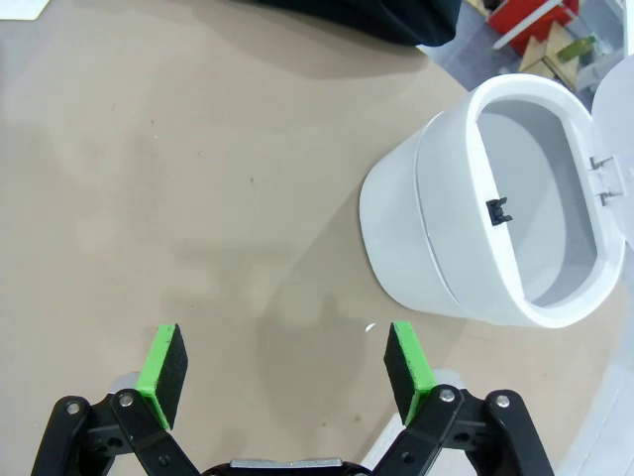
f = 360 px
The white round bin located at (475,198) is at a depth of 14.3 cm.
Relative to the camera, the surface at (295,56) sits at a depth of 27.0 cm.
Along the camera's viewing axis, the surface at (513,195) is 25.5 cm out.
The real-world distance between the white round bin located at (475,198) and the surface at (513,195) is approximately 14.4 cm.
The surface at (396,451) and the surface at (240,449) differ in depth, and the closer of them is the surface at (396,451).
Comparing the surface at (162,459) with the surface at (196,210), the nearer to the camera is the surface at (162,459).
The distance of the surface at (162,459) from the surface at (396,451) is about 5.6 cm.
